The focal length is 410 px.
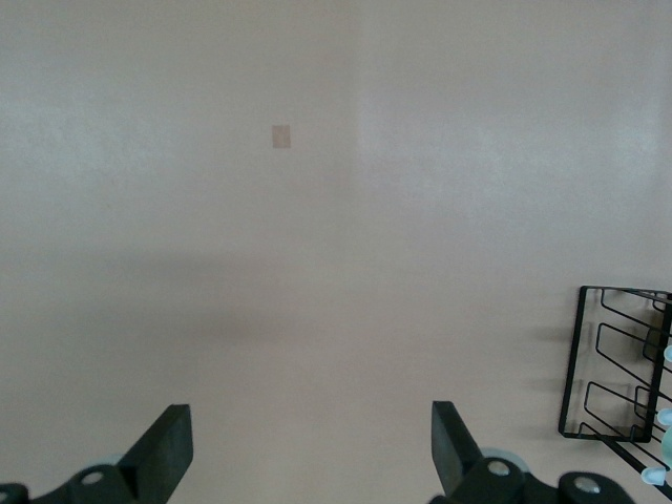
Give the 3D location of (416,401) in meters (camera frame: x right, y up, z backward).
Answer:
(0.113, -0.213, -0.596)

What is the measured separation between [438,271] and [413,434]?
0.811ft

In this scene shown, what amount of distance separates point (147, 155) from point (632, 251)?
2.253ft

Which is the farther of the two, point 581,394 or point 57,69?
point 581,394

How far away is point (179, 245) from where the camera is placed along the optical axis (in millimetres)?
562

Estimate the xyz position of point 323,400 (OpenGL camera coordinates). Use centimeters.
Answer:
(-2.2, -21.0, -59.4)

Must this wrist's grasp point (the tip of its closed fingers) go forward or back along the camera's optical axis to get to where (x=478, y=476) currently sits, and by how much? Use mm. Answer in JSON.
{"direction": "back", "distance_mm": 63}

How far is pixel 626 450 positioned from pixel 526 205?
36.8 centimetres

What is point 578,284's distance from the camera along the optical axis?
577 mm

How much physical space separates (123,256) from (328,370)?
329 mm

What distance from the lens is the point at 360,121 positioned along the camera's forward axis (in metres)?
0.543

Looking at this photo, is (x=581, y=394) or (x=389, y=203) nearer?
(x=389, y=203)

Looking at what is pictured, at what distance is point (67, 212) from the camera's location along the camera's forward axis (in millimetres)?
553

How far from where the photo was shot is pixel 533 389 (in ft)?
1.956

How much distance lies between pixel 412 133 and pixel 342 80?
116 millimetres

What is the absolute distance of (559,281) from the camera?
57.6cm

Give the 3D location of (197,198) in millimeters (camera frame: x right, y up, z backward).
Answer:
(-193, 79, -554)

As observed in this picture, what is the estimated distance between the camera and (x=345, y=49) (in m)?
0.530

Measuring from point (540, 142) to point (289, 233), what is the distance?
0.364 metres

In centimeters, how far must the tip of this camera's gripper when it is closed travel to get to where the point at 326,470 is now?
51.5

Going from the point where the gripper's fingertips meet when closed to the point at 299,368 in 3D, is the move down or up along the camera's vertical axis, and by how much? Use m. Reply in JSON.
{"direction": "down", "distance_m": 0.098}

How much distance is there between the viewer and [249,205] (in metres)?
0.556

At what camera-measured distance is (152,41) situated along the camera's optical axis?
52.5cm

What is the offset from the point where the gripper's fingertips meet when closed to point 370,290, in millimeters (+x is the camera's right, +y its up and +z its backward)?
(54, 15, -409)

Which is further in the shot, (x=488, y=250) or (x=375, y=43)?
(x=488, y=250)
